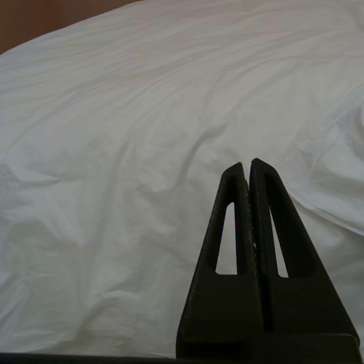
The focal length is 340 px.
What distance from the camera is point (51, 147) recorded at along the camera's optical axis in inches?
19.64

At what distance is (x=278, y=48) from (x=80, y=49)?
526 mm

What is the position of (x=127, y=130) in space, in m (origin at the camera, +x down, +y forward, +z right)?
(-0.073, 0.482, -0.074)

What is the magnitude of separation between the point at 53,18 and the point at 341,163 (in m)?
2.938

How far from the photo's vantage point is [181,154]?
0.447m

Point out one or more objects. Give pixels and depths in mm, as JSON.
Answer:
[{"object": "creased duvet", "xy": [93, 152], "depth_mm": 480}]

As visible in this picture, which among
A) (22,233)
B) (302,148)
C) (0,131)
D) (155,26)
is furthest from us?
(155,26)

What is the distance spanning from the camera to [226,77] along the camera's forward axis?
52.9cm

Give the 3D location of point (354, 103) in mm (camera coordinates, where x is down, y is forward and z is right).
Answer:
(-104, 417, 228)

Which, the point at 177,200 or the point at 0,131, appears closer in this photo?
the point at 177,200

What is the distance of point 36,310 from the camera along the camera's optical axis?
483mm

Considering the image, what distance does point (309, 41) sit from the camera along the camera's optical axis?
56.0 cm

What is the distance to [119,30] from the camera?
1052mm

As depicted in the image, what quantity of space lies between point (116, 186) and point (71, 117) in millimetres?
150

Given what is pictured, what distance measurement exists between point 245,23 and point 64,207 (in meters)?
0.717

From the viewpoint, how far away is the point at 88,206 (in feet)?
1.508

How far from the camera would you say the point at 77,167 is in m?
0.479
